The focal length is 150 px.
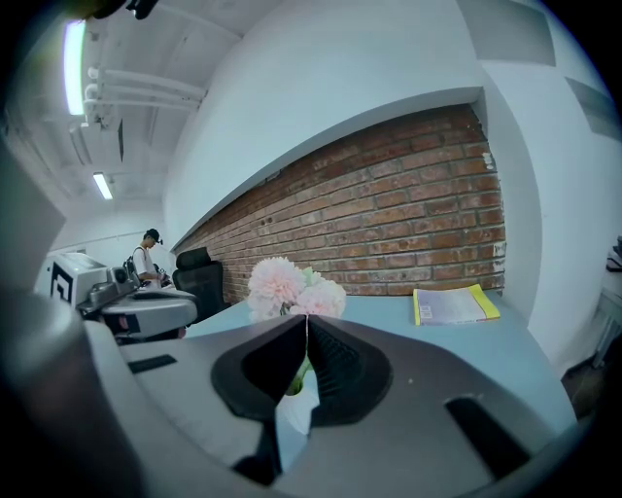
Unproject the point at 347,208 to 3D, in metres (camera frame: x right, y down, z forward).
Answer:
(0.158, -0.148, 0.591)

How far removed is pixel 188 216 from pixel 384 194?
2.012 metres

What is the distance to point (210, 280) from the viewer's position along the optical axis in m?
1.152

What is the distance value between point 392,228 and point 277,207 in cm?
59.2

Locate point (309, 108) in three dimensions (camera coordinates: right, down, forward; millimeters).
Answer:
(1, -524, 448)

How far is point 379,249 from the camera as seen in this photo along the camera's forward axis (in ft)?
1.791

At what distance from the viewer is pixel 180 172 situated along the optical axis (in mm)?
1594

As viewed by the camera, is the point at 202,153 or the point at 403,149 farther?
the point at 202,153

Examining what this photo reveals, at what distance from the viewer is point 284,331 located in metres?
0.081

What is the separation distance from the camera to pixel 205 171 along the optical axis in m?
1.021

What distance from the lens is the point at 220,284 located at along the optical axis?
117.8cm

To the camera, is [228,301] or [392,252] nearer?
[392,252]

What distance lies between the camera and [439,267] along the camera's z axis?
0.426 metres

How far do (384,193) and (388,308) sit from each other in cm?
42.4

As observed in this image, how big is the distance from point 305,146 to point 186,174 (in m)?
1.803

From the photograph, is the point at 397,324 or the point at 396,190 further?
the point at 396,190

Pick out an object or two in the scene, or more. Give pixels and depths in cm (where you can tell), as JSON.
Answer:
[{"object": "person", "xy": [146, 258]}, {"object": "pink flowers", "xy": [287, 285], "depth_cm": 14.4}]

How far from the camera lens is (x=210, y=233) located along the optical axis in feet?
4.684
